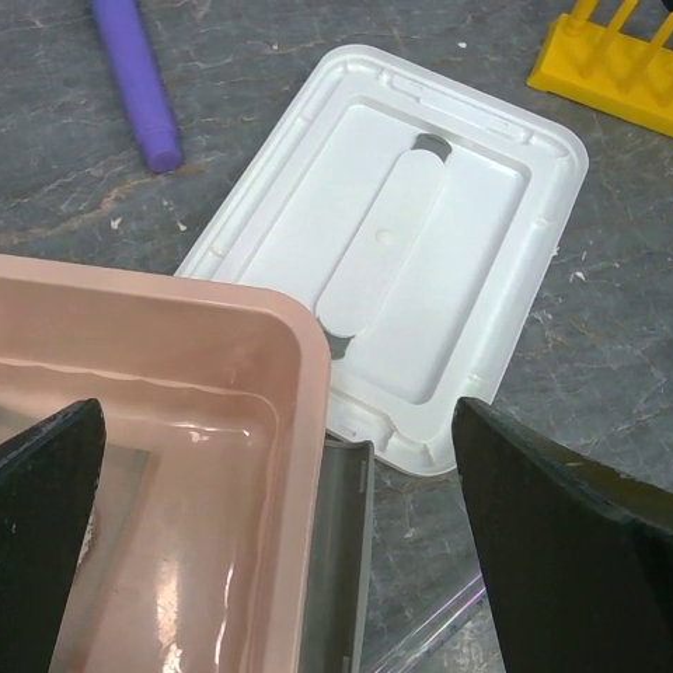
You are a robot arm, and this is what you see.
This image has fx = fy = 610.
fingertips to the white lid	0.320 m
